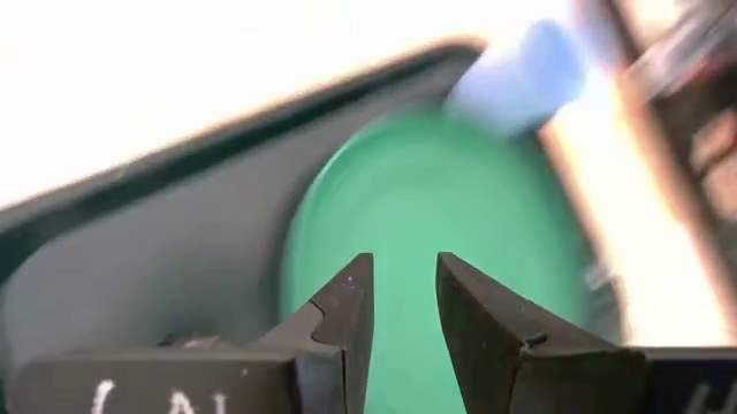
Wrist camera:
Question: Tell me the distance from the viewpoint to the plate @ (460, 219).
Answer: 0.318m.

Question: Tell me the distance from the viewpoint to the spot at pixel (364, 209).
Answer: 0.281m.

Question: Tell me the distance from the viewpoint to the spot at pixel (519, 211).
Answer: 0.349m.

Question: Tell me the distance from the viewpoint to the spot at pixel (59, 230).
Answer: 0.199m.

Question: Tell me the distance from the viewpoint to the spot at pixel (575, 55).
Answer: 0.283m.

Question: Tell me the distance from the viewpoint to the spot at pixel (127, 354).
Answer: 0.035m.

